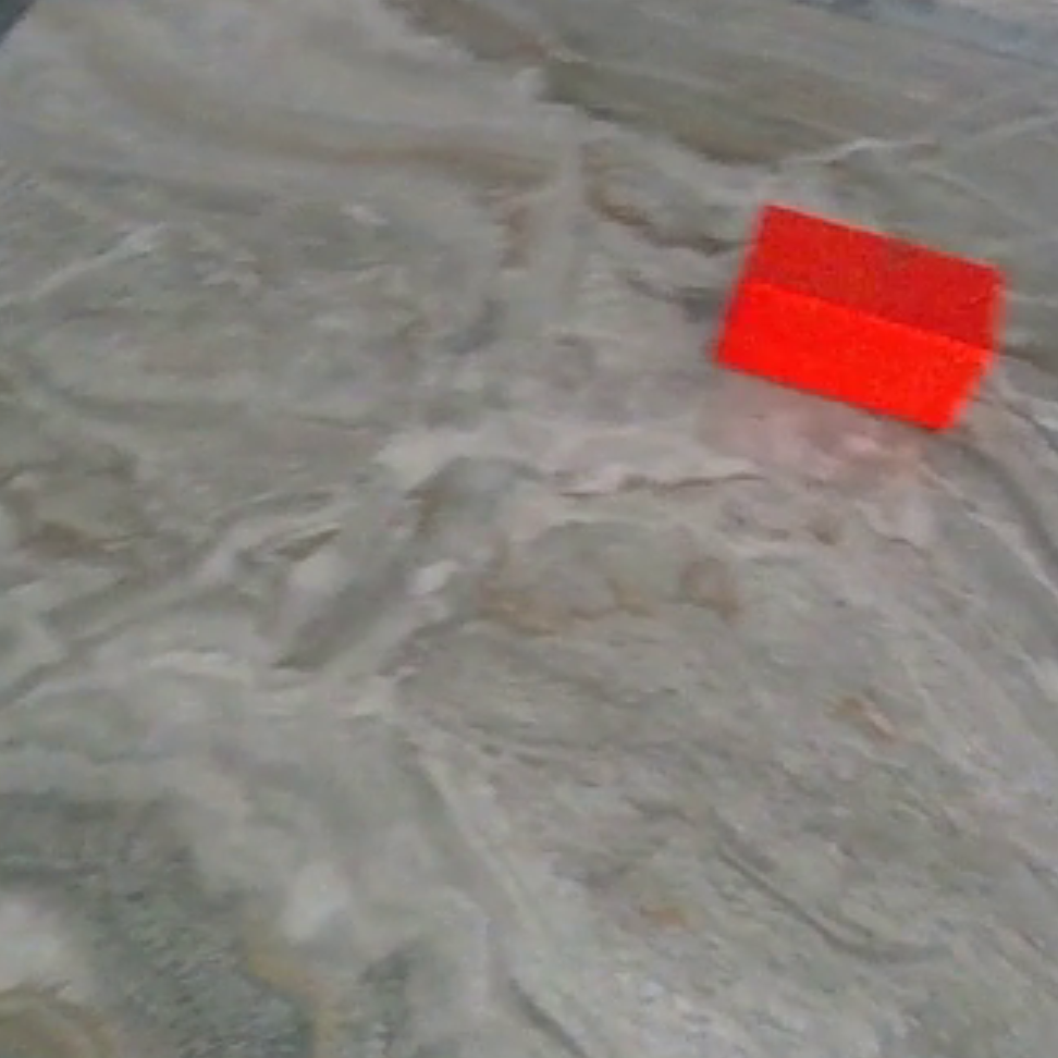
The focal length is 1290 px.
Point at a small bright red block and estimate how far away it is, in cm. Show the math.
Pixel: (873, 321)
Endpoints: (739, 280), (992, 357)
Span in pixels = sqrt((992 - 739)^2 + (357 - 280)^2) = 264 px
Real span: about 6.0 cm
Depth = focal length * real span / span in pixels = 1290 * 6.0 / 264 = 29.3 cm
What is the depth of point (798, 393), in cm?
31.8
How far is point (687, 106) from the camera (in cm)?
37.4
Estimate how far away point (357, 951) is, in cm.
23.9
